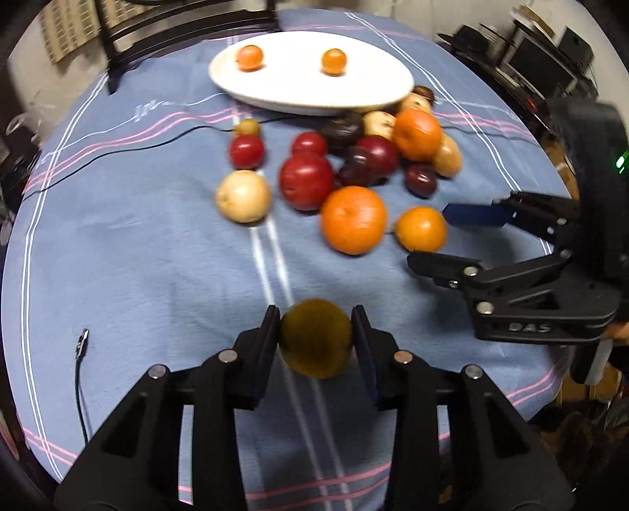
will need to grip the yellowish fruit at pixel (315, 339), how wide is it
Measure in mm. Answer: 33 millimetres
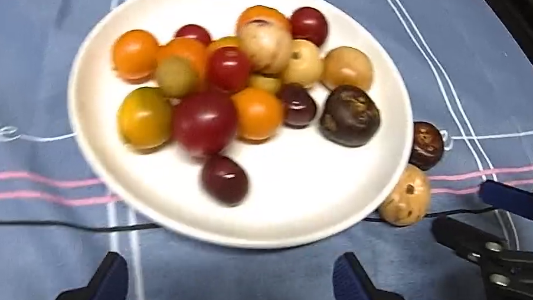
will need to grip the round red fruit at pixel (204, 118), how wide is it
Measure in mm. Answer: 40 millimetres
